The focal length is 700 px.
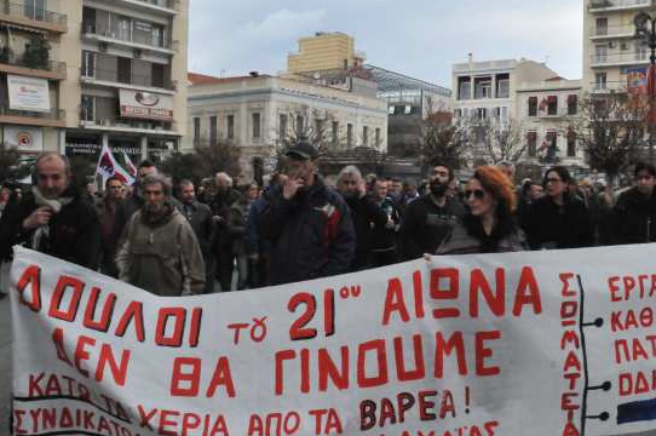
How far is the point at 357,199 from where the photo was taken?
758cm

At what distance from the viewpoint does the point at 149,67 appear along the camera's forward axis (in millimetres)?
45504

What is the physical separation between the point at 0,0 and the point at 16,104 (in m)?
5.73

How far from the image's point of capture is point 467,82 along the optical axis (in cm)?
7006

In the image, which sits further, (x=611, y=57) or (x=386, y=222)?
(x=611, y=57)

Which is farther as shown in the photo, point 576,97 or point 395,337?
point 576,97

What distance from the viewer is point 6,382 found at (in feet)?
18.0

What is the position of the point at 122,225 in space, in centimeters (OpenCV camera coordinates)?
(-210, 8, 721)

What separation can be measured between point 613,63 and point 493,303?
6401cm

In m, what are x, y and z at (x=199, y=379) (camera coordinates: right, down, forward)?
(-0.64, 0.80, 3.48)

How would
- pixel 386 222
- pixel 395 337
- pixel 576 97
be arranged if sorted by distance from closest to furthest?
pixel 395 337 < pixel 386 222 < pixel 576 97

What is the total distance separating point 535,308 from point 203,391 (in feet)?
5.82

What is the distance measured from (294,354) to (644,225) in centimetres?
398

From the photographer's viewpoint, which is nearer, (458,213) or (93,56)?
(458,213)

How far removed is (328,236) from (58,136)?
39.2 metres

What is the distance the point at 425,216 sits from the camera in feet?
20.8

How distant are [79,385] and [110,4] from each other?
1715 inches

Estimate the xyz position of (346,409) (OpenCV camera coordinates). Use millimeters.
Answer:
(93, 943, 3436)

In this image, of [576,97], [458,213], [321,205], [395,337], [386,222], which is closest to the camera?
[395,337]

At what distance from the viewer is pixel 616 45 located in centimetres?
6148

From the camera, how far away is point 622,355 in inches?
149

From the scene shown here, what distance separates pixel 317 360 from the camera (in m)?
3.50

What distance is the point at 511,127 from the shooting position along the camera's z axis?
2258 inches
